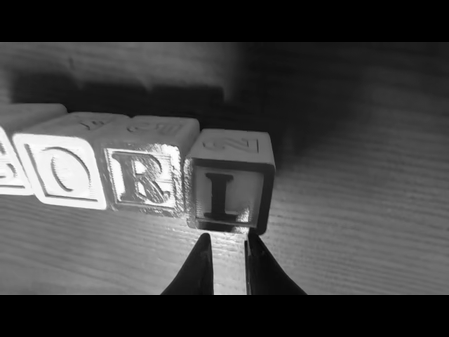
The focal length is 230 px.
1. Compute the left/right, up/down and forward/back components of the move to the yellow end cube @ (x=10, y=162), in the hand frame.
Move 78mm left, 38mm up and 4mm forward.
